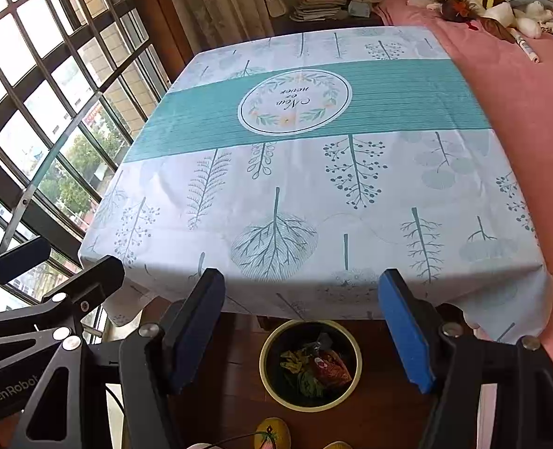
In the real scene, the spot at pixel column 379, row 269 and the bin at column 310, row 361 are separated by 57.9 cm, point to point.
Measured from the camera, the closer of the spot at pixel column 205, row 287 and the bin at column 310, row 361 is the spot at pixel column 205, row 287.
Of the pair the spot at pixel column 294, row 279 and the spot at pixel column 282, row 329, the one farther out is the spot at pixel column 282, row 329.
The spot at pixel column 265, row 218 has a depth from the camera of 35.9 cm.
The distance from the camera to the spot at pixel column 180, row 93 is 61.9 cm.
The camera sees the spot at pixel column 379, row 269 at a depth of 28.5 cm.
